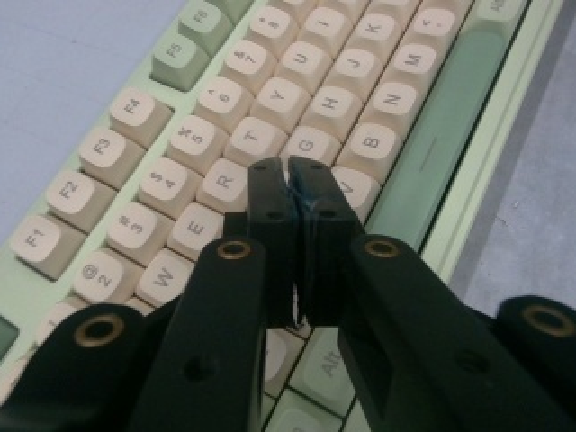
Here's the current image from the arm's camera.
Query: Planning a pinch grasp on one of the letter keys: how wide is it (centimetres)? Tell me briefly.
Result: Somewhere near 1.7 centimeters.
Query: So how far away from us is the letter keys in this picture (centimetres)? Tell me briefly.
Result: Looks like 13.7 centimeters.
